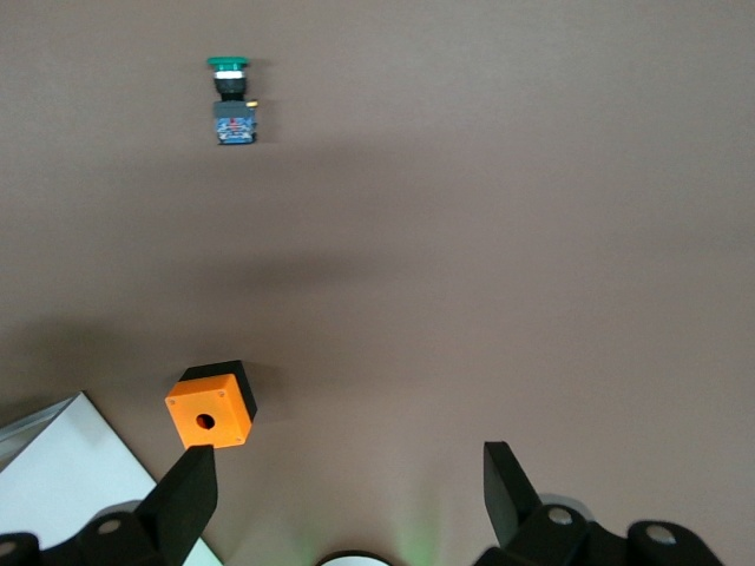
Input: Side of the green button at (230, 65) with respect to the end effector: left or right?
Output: Left
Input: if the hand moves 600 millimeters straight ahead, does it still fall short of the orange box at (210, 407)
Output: No
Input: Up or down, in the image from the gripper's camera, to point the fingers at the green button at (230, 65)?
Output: Up
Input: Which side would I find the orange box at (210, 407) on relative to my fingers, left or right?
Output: Left
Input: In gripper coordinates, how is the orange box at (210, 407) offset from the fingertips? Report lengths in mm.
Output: Left 179 millimeters; down 120 millimeters; forward 344 millimeters
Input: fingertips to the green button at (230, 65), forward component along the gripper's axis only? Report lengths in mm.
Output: 288 millimeters
